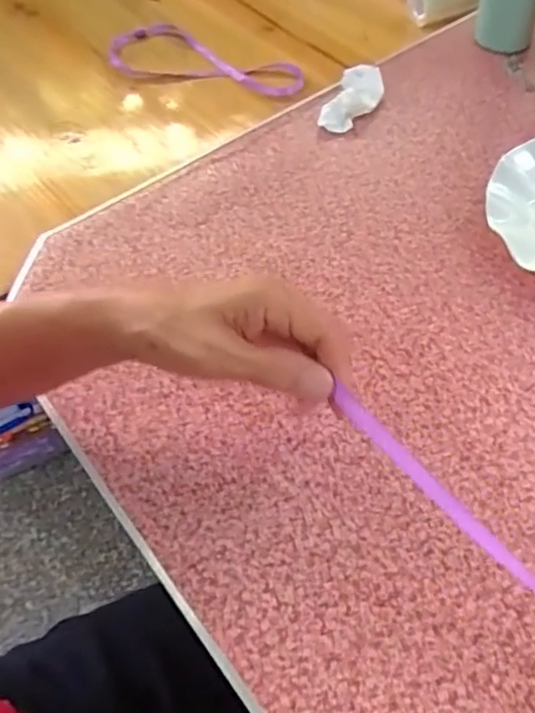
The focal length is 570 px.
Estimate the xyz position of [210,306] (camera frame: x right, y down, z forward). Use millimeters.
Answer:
(-25, -29, 316)

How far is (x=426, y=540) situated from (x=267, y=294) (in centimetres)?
17.3

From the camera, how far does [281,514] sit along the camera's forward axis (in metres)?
0.360

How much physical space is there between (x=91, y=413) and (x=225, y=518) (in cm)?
12.1

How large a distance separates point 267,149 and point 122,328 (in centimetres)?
29.6

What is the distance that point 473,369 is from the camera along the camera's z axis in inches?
15.26

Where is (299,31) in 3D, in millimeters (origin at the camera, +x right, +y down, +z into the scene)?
(49, -428, 716)

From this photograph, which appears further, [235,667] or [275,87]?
[275,87]

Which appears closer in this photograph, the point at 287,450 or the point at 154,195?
the point at 287,450

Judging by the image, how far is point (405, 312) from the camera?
0.422 m

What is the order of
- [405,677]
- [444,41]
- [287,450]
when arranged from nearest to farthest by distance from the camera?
[405,677] < [287,450] < [444,41]

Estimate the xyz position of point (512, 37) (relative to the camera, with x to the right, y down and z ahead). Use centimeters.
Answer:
(27.1, -35.3, 55.3)

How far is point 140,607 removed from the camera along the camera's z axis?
0.548m

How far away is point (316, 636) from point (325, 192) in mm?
348

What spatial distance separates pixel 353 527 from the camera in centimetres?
34.9

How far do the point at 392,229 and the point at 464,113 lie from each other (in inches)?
6.90

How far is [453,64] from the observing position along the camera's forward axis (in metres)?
0.573

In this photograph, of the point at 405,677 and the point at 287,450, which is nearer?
the point at 405,677

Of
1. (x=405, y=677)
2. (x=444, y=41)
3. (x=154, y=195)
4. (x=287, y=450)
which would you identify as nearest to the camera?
(x=405, y=677)

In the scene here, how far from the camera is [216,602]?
1.118 feet

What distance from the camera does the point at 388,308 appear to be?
426mm

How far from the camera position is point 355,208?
486 millimetres

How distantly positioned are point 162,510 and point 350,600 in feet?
0.408
